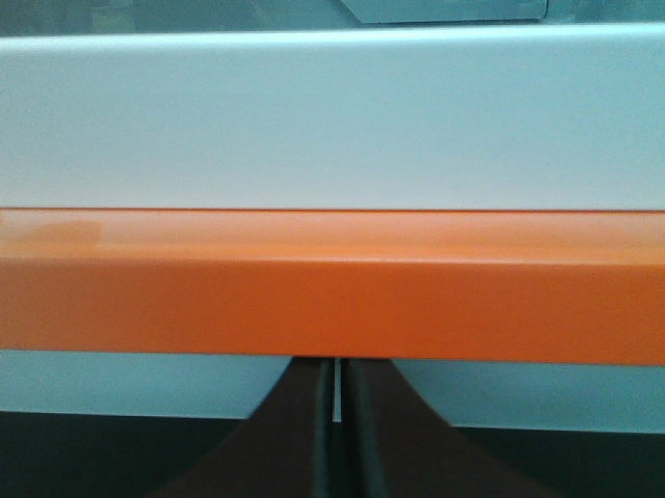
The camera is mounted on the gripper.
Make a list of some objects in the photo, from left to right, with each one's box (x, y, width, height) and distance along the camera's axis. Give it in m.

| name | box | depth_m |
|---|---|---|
| orange metal beam | [0, 210, 665, 155] | 0.087 |
| white metal panel | [0, 24, 665, 186] | 0.098 |

